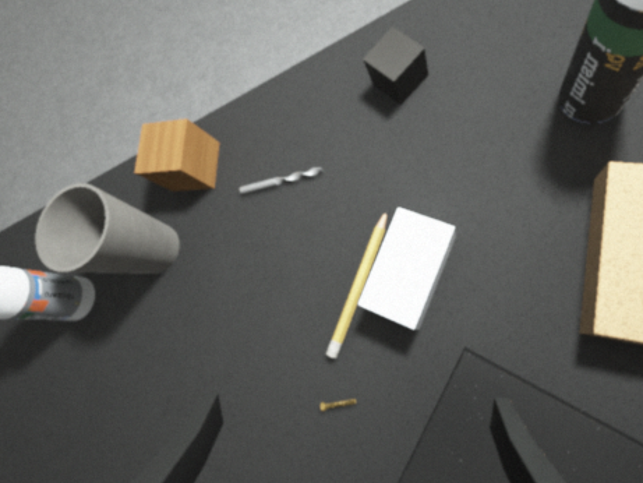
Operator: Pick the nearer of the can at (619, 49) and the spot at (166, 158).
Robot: The can at (619, 49).
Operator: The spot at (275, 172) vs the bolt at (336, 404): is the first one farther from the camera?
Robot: Yes
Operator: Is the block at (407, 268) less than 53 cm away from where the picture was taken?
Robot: Yes
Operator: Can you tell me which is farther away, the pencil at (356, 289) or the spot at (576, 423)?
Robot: The pencil at (356, 289), I'd say.
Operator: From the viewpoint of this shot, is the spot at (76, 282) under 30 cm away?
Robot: No
